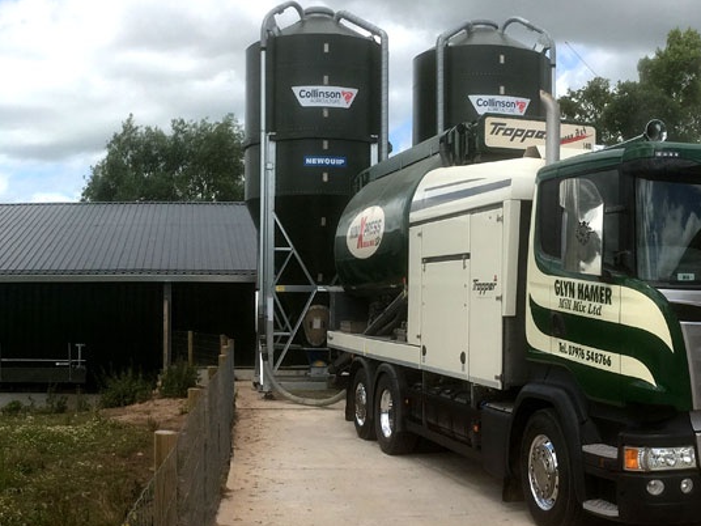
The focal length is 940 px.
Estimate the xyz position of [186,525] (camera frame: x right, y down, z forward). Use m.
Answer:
(-0.94, 1.50, 5.47)

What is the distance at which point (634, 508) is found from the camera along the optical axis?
6331 millimetres

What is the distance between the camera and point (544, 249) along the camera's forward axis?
24.5 feet

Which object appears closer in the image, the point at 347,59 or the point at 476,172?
the point at 476,172

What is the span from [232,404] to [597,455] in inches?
293

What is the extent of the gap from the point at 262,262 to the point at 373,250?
5235mm

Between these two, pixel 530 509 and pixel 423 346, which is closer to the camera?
pixel 530 509

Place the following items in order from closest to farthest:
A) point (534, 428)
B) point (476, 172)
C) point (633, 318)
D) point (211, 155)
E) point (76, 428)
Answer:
point (633, 318) < point (534, 428) < point (476, 172) < point (76, 428) < point (211, 155)

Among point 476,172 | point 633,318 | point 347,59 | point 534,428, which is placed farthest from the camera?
point 347,59

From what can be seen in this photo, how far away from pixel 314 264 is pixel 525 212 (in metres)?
8.92

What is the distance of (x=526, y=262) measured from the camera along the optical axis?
790 cm

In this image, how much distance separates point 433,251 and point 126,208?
19.4m

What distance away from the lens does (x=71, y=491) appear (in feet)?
28.4

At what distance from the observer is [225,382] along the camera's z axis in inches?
449

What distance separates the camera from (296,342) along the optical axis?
1743 cm

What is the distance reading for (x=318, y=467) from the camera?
10.2 m

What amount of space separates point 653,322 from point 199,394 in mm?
3247

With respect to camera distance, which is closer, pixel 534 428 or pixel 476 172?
pixel 534 428

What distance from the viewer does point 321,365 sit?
16.3 meters

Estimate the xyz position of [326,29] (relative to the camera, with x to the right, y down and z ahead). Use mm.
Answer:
(-414, -4065, 16524)

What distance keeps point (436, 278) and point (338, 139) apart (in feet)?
23.8

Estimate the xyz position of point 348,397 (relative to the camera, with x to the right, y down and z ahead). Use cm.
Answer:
(-2, 183, 1288)

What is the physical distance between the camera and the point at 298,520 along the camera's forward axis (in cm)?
791
